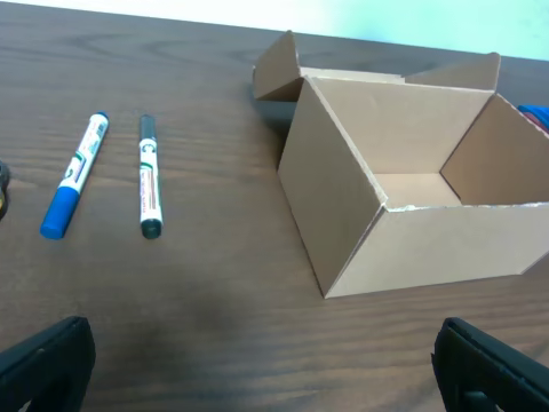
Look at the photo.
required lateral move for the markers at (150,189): Left.
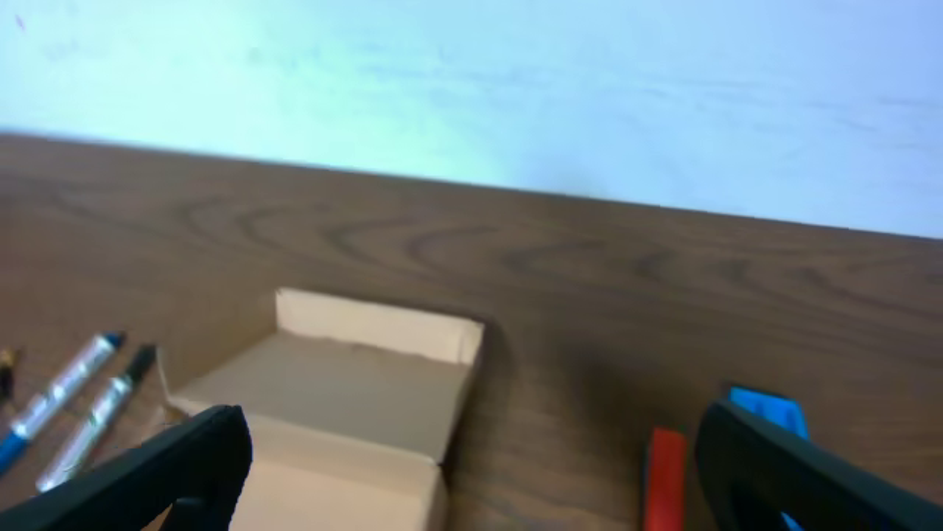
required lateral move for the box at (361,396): Left.
